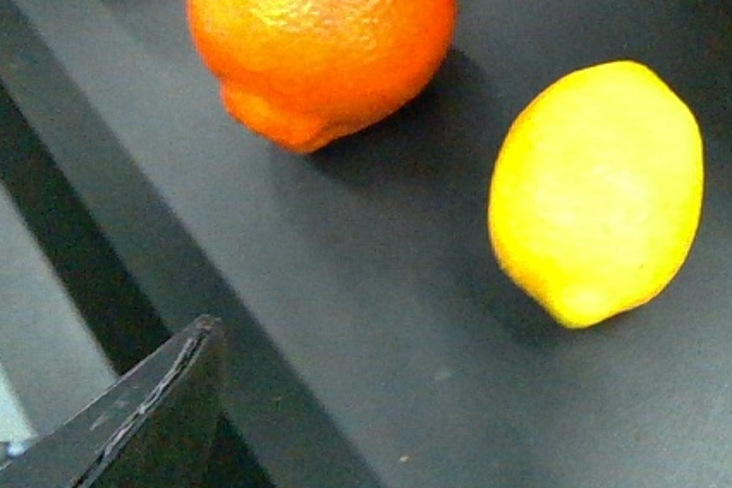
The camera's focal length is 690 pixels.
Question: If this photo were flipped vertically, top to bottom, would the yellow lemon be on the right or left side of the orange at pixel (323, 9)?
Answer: Right

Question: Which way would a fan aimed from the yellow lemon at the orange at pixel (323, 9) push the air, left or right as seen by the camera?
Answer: Left

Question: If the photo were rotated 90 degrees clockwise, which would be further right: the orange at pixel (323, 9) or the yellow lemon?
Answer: The orange

